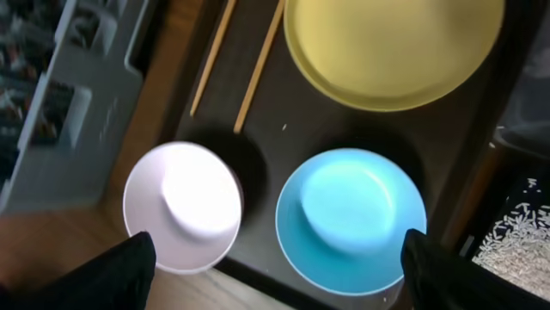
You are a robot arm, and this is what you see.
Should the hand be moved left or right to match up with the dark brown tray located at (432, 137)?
right
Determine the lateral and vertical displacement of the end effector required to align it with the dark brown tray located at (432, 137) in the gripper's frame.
Right by 0.147 m / down by 0.021 m
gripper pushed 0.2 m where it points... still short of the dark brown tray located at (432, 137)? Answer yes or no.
No
